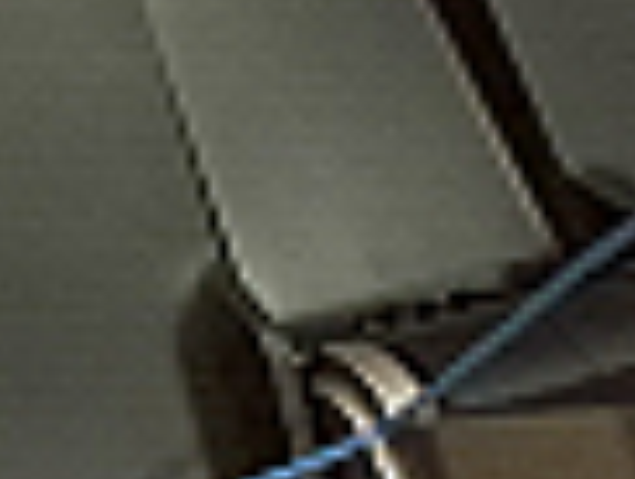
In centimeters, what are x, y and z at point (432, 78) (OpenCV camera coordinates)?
(6.3, -9.3, 55.9)

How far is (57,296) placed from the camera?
16.62 inches

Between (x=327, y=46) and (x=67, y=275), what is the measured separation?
0.212 meters

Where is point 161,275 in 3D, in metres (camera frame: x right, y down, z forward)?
(-0.073, 0.017, 0.439)

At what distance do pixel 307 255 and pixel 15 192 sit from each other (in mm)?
154

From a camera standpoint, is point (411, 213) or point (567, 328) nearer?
point (567, 328)

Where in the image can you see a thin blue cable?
[608, 244]

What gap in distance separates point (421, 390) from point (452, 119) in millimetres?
228

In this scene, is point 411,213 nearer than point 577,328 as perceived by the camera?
No

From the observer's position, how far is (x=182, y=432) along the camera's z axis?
1.386 feet

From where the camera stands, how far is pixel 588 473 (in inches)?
12.50

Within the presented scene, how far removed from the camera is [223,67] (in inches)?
20.38

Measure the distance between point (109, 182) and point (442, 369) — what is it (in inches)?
6.99

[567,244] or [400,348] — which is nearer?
[400,348]

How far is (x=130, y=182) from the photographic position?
0.448 m

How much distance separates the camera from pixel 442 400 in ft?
1.194

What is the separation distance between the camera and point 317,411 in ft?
1.258

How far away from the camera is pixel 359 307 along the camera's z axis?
496 mm
